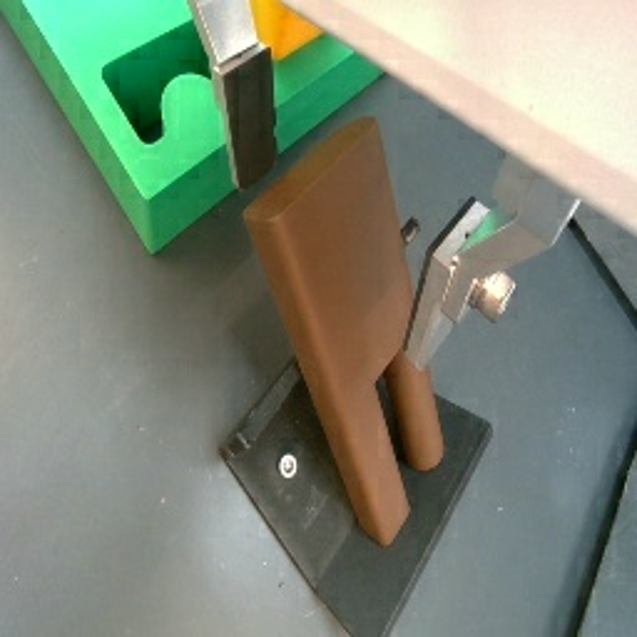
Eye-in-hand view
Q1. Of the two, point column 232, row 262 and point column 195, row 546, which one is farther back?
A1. Point column 232, row 262

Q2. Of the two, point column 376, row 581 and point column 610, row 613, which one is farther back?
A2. Point column 610, row 613

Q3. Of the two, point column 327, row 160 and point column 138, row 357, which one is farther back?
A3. Point column 138, row 357

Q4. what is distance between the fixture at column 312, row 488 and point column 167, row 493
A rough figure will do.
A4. 3 inches

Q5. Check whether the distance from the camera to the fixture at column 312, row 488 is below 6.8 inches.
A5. Nope

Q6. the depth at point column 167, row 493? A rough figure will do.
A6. 8 inches

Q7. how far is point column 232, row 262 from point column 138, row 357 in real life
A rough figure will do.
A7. 3 inches

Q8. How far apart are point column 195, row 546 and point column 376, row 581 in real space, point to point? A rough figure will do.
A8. 4 inches

